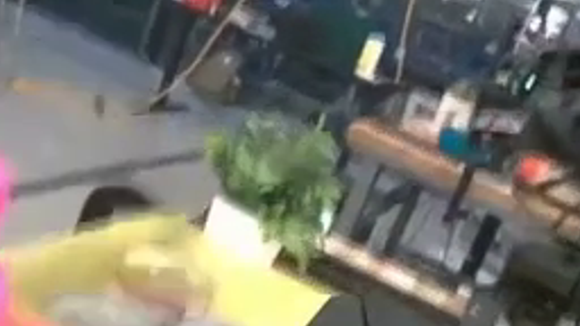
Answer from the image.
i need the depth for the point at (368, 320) The camera is 0.10 m from the point at (368, 320).
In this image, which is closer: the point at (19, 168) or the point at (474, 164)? Should be the point at (474, 164).
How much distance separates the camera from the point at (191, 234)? I'd say 0.66 m.
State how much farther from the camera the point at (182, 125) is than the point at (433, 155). About 2.88 m.
